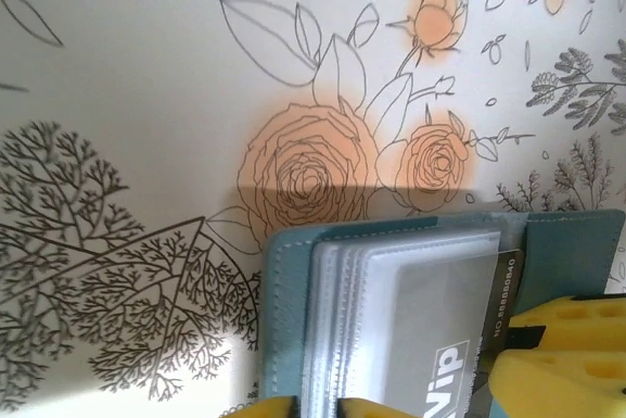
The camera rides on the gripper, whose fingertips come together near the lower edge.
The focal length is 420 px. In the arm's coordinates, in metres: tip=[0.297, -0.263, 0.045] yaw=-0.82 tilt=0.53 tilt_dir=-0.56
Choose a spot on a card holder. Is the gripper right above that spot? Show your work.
Card holder: pixel (282, 294)
Where the gripper would land: (284, 377)
Error right in the picture ≈ 0.001 m
Error up in the picture ≈ 0.023 m
Picture right, in the arm's axes = (cos(yaw), sin(yaw)) = (cos(-0.82), sin(-0.82)) = (0.682, -0.731)
Picture up, in the arm's axes = (-sin(yaw), cos(yaw)) = (0.731, 0.682)
Move = error right · picture right + error up · picture up = 0.001 · (0.682, -0.731) + 0.023 · (0.731, 0.682) = (0.017, 0.015) m
Goal = tip + move = (0.297, -0.263) + (0.017, 0.015) = (0.314, -0.248) m
Distance to move = √(0.017² + 0.015²) = 0.023 m
Lined up (within 0.02 m)? 0.023 ≥ 0.02, so no
